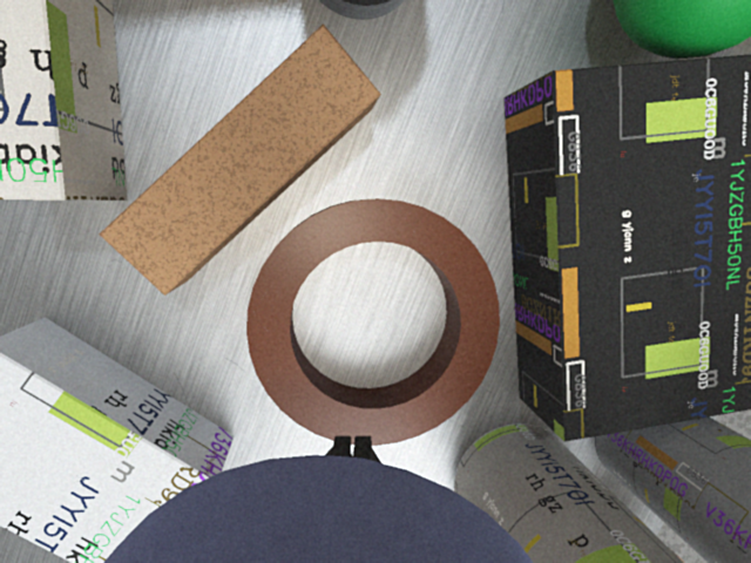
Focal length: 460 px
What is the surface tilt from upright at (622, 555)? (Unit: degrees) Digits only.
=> 0
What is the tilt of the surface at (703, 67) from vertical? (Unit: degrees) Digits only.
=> 90
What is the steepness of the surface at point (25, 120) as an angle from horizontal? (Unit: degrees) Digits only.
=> 0
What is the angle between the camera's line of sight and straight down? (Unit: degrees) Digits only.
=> 12
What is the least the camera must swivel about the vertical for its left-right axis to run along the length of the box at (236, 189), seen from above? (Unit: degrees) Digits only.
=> 42
